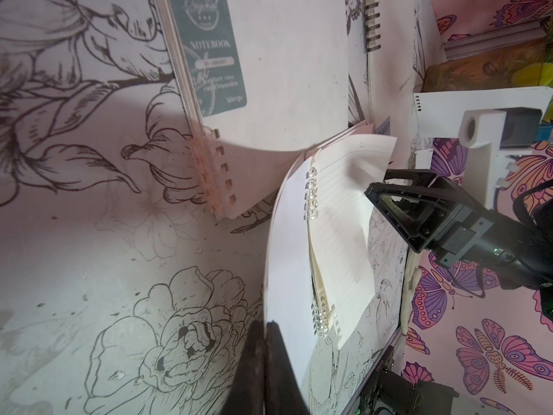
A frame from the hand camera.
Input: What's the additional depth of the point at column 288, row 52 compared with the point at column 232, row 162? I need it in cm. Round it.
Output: 2
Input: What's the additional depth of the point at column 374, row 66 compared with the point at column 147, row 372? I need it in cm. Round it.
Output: 16
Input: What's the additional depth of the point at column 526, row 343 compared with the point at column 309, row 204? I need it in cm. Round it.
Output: 40
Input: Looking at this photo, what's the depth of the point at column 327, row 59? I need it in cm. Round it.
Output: 20
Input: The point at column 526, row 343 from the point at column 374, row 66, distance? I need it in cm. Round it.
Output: 76
